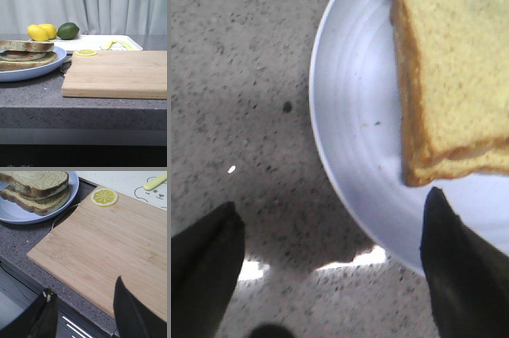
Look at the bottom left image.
offset to the sandwich at (34, 184), gripper frame	97 mm to the left, 51 mm up, 311 mm forward
